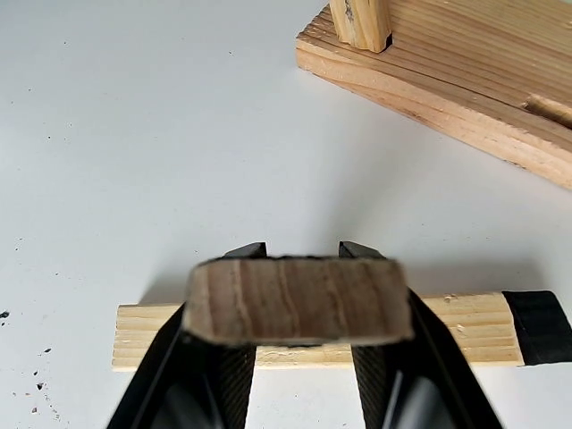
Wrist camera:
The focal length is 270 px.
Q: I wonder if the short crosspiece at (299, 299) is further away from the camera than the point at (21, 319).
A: No.
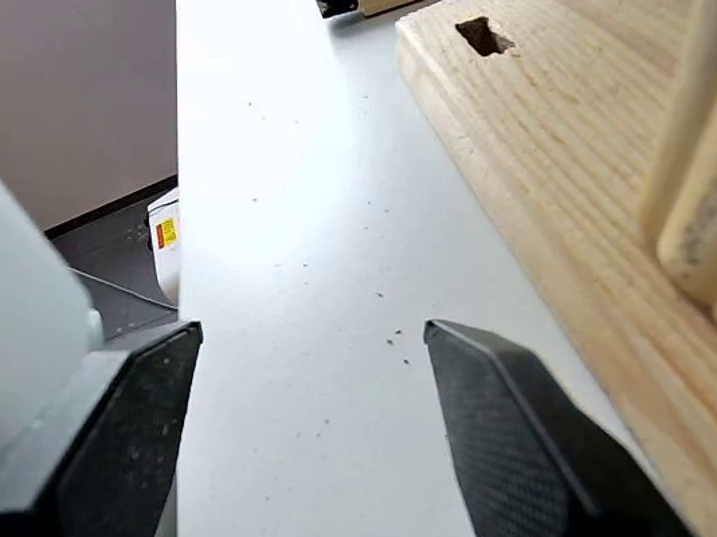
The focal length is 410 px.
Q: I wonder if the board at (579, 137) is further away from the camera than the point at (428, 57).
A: No.
